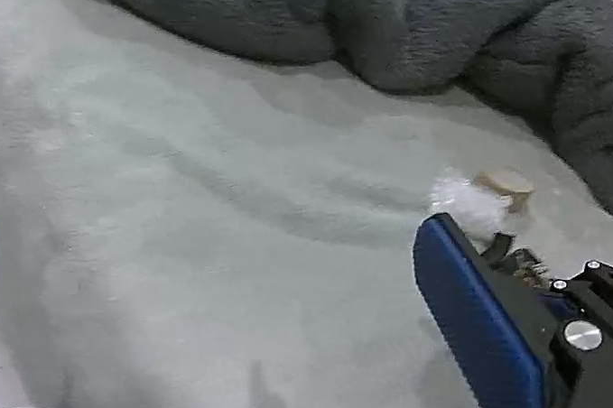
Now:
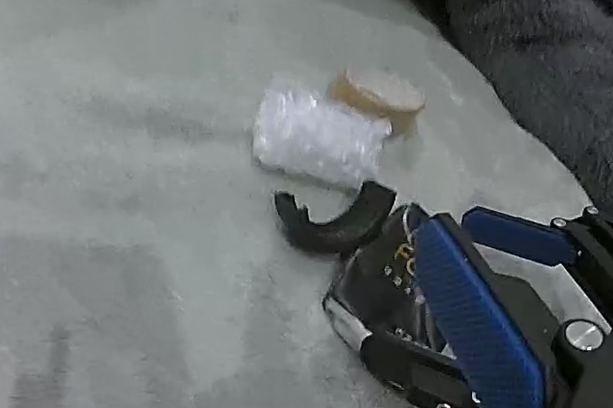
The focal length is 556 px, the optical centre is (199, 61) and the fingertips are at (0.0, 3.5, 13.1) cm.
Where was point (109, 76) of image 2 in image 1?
[341, 170]
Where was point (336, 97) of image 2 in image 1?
[478, 182]
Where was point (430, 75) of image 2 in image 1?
[540, 175]
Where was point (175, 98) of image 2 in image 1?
[379, 184]
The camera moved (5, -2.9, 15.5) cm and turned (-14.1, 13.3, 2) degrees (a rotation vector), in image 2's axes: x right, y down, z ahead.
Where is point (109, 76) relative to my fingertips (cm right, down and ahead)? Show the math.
Same point in image 1: (341, 170)
Lens distortion: too large to triangulate
Depth by eye ≈ 24.5 cm
Right of the camera = (x - centre x) · depth / focal length = (109 - 199) · 24.5 / 556 = -4.0 cm
Down from the camera = (y - centre y) · depth / focal length = (76 - 61) · 24.5 / 556 = 0.7 cm
From the fingertips = (right, down, depth) - fingertips = (-4.0, 0.7, 24.5) - (0.0, 3.5, 13.1) = (-4.0, -2.8, 11.4) cm
If I closed now, would that point be between the fingertips? no
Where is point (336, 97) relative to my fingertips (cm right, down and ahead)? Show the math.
Same point in image 1: (478, 182)
Lens distortion: too large to triangulate
Depth by eye ≈ 27.5 cm
Right of the camera = (x - centre x) · depth / focal length = (336 - 199) · 27.5 / 556 = 6.8 cm
Down from the camera = (y - centre y) · depth / focal length = (97 - 61) · 27.5 / 556 = 1.8 cm
From the fingertips = (right, down, depth) - fingertips = (6.8, 1.8, 27.5) - (0.0, 3.5, 13.1) = (6.8, -1.7, 14.4) cm
If I closed now, would that point be between the fingertips? no
